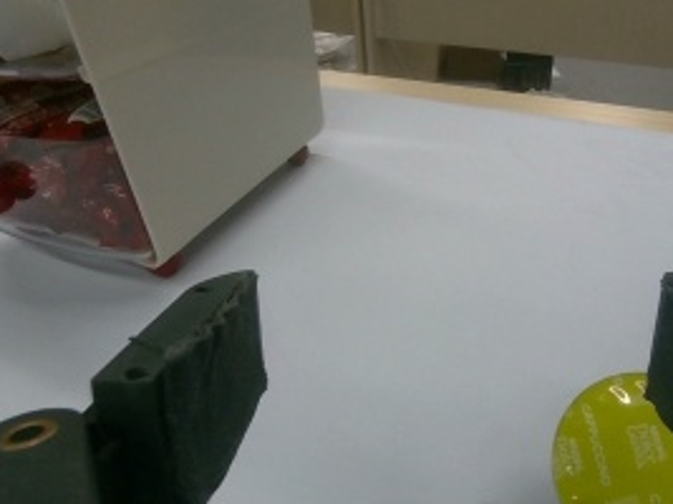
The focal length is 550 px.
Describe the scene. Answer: A white tabletop with a light wooden edge is seen from between two dark gripper fingers. A cream panelled holder with red feet and clear, red-filled parts stands at the upper left. A round yellow-green lid with printed text is at the lower right.
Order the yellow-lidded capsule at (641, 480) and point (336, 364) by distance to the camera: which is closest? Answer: The yellow-lidded capsule at (641, 480)
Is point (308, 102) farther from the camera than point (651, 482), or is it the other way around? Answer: Point (308, 102)
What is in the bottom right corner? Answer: A round yellow-green capsule lid
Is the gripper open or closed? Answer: The gripper is open, with its fingers wide apart.
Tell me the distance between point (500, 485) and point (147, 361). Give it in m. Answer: 0.144 m
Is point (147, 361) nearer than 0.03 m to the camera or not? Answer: No
